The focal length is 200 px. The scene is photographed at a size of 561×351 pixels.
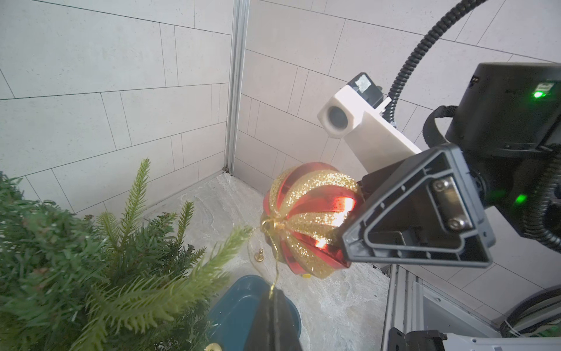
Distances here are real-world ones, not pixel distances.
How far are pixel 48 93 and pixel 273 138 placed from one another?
1.757ft

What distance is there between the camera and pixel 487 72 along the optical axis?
6.52 inches

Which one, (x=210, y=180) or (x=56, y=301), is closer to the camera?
(x=56, y=301)

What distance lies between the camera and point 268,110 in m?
0.669

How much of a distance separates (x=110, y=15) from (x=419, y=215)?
0.566 meters

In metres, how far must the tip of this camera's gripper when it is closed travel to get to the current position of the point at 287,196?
0.052

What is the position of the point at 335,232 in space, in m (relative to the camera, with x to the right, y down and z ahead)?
(0.036, 0.028, 0.115)

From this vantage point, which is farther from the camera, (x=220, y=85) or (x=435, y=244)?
(x=220, y=85)

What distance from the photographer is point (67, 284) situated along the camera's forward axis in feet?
0.376

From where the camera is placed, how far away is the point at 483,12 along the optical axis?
1.225ft

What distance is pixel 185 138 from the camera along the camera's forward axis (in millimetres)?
619

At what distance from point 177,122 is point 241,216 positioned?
1.088 feet

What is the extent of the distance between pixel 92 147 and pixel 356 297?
0.730m

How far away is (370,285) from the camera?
564mm

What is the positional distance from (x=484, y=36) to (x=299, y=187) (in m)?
0.544

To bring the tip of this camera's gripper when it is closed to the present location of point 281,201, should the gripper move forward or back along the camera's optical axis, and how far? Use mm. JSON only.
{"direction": "forward", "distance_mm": 32}

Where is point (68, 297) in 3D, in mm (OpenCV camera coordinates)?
(-125, 65, 119)

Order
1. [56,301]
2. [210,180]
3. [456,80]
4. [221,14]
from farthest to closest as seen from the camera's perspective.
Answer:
[210,180]
[221,14]
[456,80]
[56,301]

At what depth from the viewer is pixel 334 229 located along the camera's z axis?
0.116 metres

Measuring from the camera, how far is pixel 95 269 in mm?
137

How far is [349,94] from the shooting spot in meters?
0.168

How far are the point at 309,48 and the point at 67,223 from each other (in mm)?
603

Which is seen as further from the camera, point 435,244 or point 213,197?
point 213,197

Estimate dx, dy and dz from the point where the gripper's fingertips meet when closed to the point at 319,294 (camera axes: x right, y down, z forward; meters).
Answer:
(0.118, 0.225, 0.416)

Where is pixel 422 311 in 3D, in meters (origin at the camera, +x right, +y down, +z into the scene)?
(0.403, 0.330, 0.531)

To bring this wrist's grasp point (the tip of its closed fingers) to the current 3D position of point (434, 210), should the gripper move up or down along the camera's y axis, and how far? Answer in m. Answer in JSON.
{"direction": "up", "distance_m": 0.034}

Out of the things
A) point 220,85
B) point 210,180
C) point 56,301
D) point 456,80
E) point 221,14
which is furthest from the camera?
point 210,180
